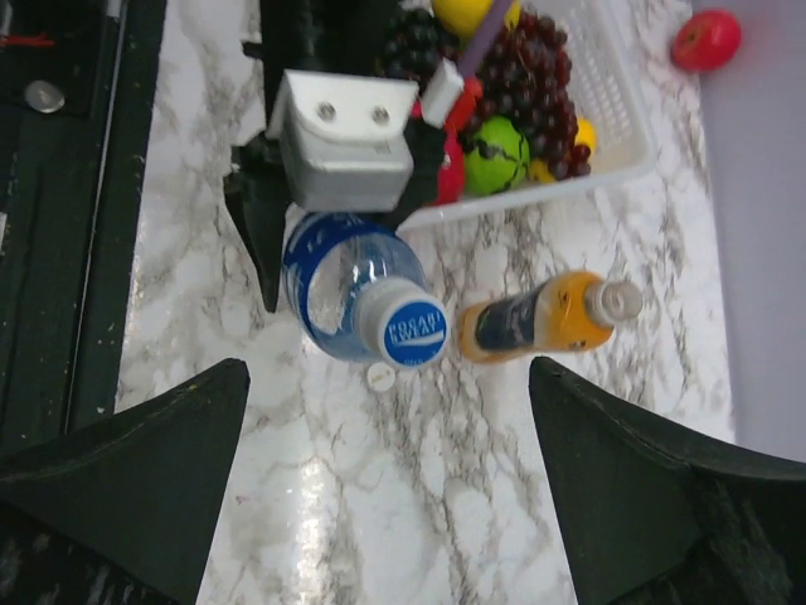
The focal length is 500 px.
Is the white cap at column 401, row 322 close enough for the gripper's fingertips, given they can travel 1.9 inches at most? Yes.
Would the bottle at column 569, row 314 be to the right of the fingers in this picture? Yes.
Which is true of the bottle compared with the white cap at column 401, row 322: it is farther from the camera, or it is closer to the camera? Farther.
